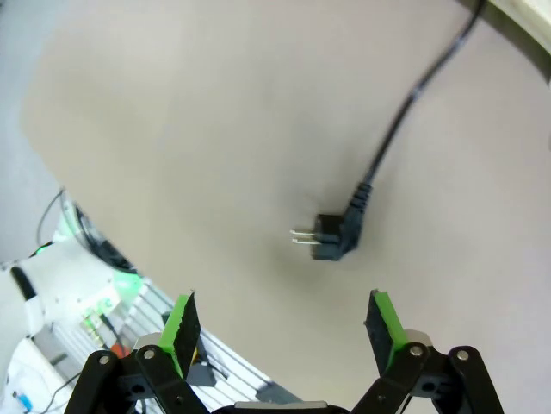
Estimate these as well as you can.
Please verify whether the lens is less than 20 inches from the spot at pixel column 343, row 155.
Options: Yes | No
Yes
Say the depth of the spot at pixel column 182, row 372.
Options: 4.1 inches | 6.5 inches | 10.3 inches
4.1 inches
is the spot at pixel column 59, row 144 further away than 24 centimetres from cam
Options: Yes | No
Yes
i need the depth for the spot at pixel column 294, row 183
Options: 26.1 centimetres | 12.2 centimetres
26.1 centimetres
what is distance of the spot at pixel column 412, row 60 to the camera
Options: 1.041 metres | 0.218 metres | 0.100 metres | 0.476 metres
0.218 metres
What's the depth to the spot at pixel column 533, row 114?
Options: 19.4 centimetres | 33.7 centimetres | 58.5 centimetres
19.4 centimetres
